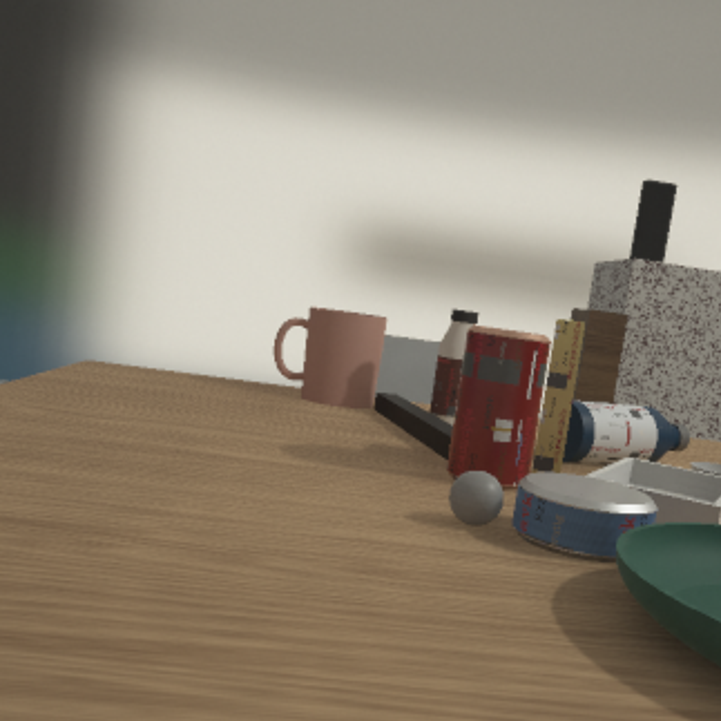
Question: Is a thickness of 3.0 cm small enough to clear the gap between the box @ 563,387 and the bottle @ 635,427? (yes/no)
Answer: Yes.

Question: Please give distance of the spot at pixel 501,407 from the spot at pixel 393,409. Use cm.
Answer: 29.9

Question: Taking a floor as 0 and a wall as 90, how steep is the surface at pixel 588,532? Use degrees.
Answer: 90

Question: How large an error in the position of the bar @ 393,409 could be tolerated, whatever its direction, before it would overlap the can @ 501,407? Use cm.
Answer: 3.0

